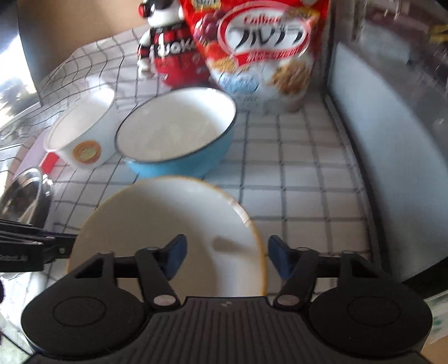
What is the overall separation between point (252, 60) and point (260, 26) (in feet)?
0.190

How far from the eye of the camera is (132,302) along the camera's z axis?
51 millimetres

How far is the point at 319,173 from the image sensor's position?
0.242 metres

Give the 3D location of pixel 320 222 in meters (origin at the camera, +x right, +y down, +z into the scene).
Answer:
(0.103, 0.042, 0.203)

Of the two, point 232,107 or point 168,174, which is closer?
point 168,174

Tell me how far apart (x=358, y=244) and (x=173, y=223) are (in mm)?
185

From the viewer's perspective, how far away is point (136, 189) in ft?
0.501

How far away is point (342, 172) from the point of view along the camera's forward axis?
0.239 m

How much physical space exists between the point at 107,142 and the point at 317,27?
36.9 cm

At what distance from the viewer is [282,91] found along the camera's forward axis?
0.286 m

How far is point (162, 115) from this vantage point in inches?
10.35

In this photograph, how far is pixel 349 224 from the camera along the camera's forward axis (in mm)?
196

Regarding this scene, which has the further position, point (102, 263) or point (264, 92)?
point (264, 92)

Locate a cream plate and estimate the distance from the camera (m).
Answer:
(167, 224), 0.158 m

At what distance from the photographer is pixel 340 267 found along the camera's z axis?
69 millimetres

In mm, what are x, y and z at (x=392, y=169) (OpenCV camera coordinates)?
(154, -13, 146)

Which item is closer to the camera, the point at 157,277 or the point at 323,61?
the point at 157,277

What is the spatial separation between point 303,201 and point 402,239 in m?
0.120
